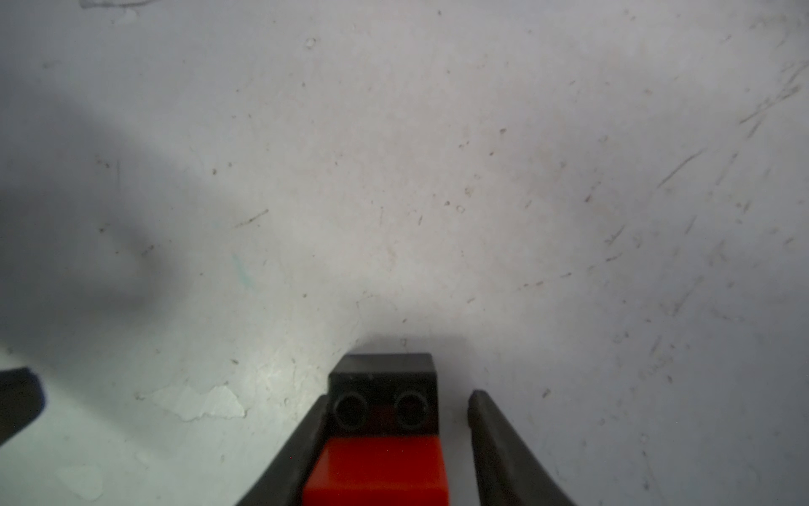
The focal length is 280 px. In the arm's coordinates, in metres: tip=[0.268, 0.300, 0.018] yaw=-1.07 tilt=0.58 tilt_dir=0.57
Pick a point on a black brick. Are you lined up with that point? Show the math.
Black brick: pixel (384, 395)
Spot straight below the gripper: (400, 409)
Offset right in the image ≈ -0.003 m
Offset up in the image ≈ 0.011 m
Image right, in the arm's axes = (cos(yaw), sin(yaw)) = (cos(-1.07), sin(-1.07)) = (0.480, -0.877)
Image up, in the arm's axes = (-sin(yaw), cos(yaw)) = (0.877, 0.480)
Move = offset right × image right + offset up × image up = -0.003 × (0.480, -0.877) + 0.011 × (0.877, 0.480) = (0.008, 0.008) m
Goal = tip + move = (0.268, 0.300) + (0.008, 0.008) = (0.276, 0.308) m
Distance to move = √(0.008² + 0.008²) = 0.011 m
Lined up (within 0.02 m)? 0.011 < 0.02, so yes
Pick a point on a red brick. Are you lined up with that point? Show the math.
Red brick: pixel (376, 471)
Spot straight below the gripper: (400, 409)
Offset right in the image ≈ -0.004 m
Offset up in the image ≈ 0.000 m
Image right, in the arm's axes = (cos(yaw), sin(yaw)) = (cos(-1.07), sin(-1.07)) = (0.480, -0.877)
Image up, in the arm's axes = (-sin(yaw), cos(yaw)) = (0.877, 0.480)
Move = offset right × image right + offset up × image up = -0.004 × (0.480, -0.877) + 0.000 × (0.877, 0.480) = (-0.002, 0.004) m
Goal = tip + move = (0.268, 0.300) + (-0.002, 0.004) = (0.266, 0.304) m
Distance to move = √((-0.002)² + 0.004²) = 0.004 m
Lined up (within 0.02 m)? 0.004 < 0.02, so yes
